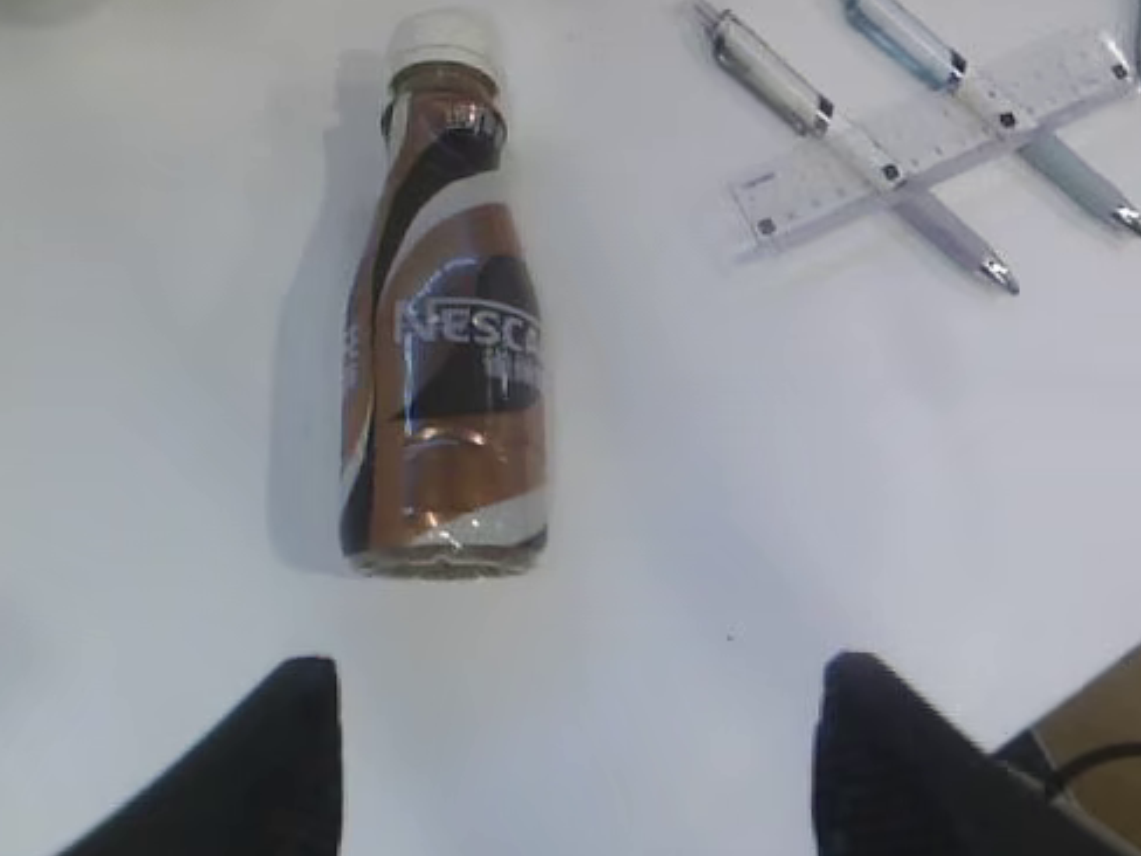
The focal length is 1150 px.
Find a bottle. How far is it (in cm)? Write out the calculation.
Location: (447, 443)
Endpoints: (351, 293), (534, 293)
Apparent span = 534 - 351 = 183 px
Real span ≈ 5.0 cm
Distance = focal length × real span / apparent span = 1150 × 5.0 / 183 = 31.4 cm
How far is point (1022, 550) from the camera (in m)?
0.38
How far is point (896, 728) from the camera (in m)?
0.10
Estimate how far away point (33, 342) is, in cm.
34.1
